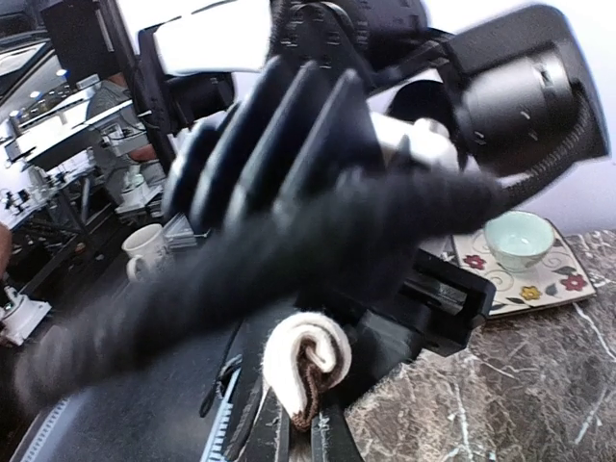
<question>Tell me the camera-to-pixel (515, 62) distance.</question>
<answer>Roughly 0.095 m.</answer>
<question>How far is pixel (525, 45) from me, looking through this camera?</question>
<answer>Roughly 0.090 m.</answer>
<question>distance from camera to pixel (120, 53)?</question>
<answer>Roughly 0.491 m.</answer>
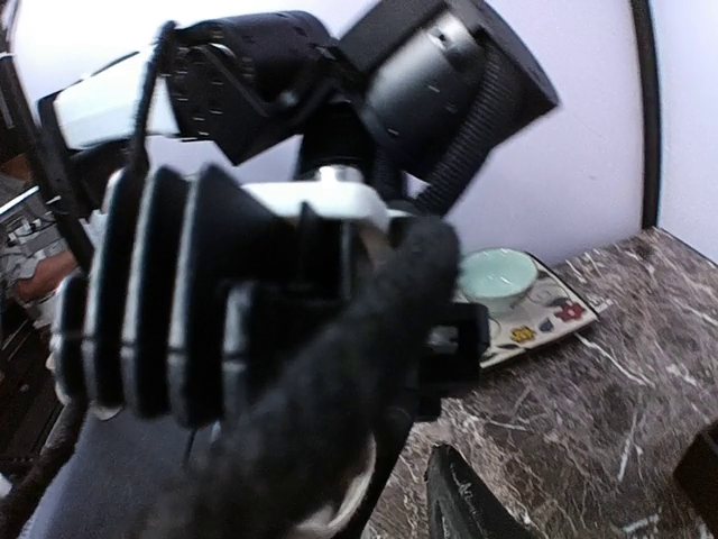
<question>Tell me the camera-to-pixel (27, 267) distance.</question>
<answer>Roughly 0.731 m.</answer>
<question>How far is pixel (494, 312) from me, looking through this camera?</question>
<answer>Roughly 0.504 m.</answer>
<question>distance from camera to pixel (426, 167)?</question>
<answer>Roughly 0.136 m.</answer>
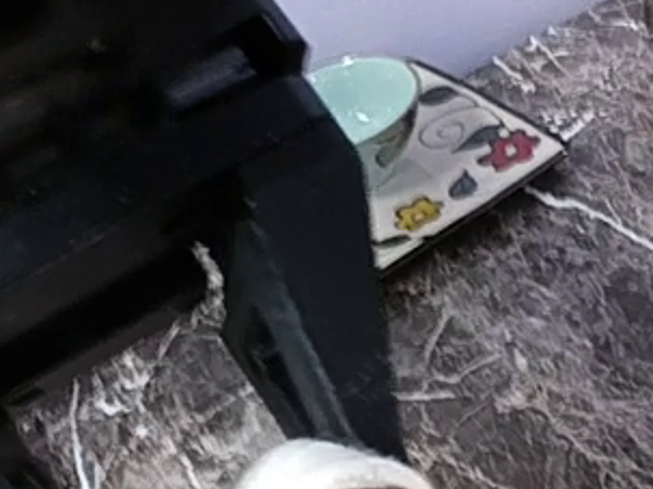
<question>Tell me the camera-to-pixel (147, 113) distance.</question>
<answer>Roughly 0.104 m.</answer>
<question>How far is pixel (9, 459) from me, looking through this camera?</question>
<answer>Roughly 0.110 m.</answer>
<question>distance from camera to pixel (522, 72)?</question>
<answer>Roughly 0.584 m.</answer>
